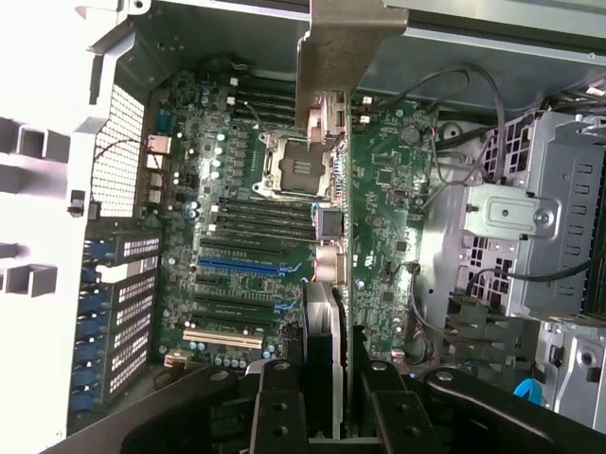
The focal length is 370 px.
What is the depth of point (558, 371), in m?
0.327
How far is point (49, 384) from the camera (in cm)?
26.5
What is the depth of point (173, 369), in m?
0.360
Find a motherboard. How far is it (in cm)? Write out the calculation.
Pixel: (258, 212)
Opposite edges: (157, 216), (419, 236)
Apparent size = sqrt((419 - 157)**2 + (236 - 216)**2) = 263 px
Physical size ~ 29.2 cm
Distance from the camera = focal length * physical size / apparent size = 370 * 29.2 / 263 = 41.1 cm
